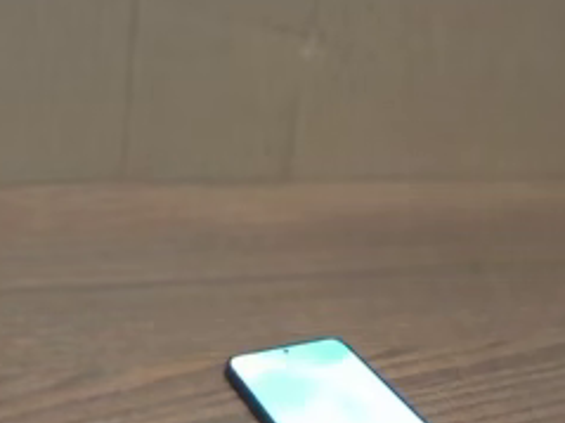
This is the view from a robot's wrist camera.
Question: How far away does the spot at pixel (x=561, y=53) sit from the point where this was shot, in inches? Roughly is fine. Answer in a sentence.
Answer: The spot at pixel (x=561, y=53) appears at a camera distance of 29 in.

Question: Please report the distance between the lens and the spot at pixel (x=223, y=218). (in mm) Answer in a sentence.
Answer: The spot at pixel (x=223, y=218) lies at roughly 596 mm from the camera.

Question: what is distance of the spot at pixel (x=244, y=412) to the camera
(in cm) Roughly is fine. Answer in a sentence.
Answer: The z-distance from the camera to the spot at pixel (x=244, y=412) is 39 cm.

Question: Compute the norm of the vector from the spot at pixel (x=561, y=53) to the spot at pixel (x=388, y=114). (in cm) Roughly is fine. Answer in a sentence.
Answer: As the crow flies, the spot at pixel (x=561, y=53) to the spot at pixel (x=388, y=114) is 17 cm.

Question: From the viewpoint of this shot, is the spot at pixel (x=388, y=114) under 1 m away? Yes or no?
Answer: Yes.

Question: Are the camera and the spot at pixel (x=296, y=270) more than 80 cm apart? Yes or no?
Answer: No.

